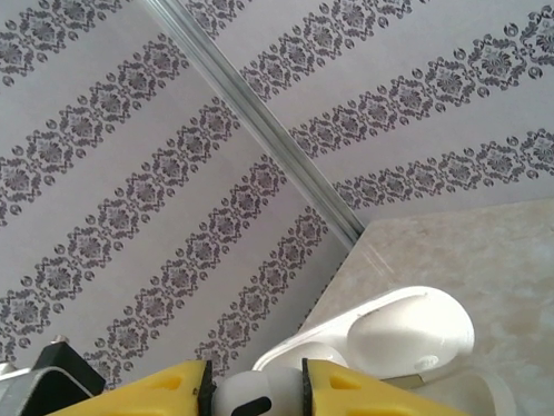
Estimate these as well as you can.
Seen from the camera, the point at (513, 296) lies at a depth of 20.0 in.
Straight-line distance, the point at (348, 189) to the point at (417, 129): 8.5 in.
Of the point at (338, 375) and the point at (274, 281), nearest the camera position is the point at (338, 375).
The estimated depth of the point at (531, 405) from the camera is 15.8 in.
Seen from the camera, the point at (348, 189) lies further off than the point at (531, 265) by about 11.9 in.
